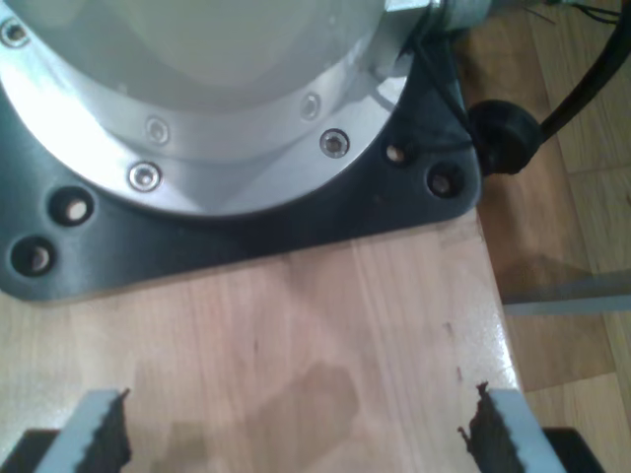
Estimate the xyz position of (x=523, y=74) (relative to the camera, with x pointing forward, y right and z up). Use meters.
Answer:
(1.101, 0.375, 0.303)

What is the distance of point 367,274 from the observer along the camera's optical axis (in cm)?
18.9

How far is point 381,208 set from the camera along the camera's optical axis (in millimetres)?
187

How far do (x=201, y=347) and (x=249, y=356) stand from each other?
1.5 cm

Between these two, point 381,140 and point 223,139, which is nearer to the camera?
point 223,139

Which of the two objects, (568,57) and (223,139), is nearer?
(223,139)

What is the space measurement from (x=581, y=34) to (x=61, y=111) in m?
1.192

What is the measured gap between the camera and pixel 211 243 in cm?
16.4

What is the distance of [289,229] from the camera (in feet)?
0.548

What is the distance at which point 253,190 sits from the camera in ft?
0.522

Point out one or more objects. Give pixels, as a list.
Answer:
- black cable [503,133]

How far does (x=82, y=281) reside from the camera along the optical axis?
0.570 ft

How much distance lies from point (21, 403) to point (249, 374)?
0.064m

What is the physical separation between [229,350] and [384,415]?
0.051 m

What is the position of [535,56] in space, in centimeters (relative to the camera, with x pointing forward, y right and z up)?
(110.8, 40.0, 33.7)

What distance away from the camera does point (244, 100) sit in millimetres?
99

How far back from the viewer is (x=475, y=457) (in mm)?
129
